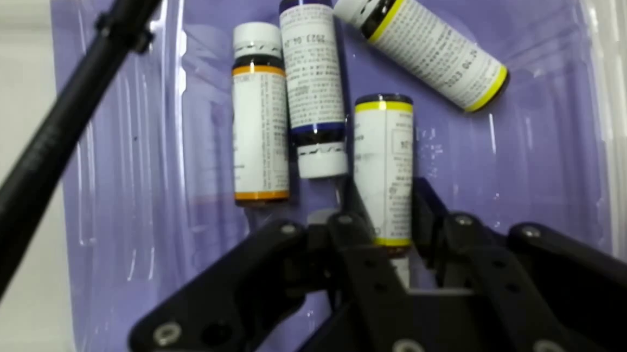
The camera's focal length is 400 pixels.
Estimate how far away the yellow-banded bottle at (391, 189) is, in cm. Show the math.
Actual size ≈ 2.2 cm
Endpoints: (357, 189), (411, 190)
Size in the image = √((411 − 357)² + (190 − 189)²) = 54 px
Distance = focal length × actual size ÷ size in the image = 400 × 2.2 ÷ 54 = 16.3 cm
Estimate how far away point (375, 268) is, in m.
0.10
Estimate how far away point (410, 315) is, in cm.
7.7
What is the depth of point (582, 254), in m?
0.11
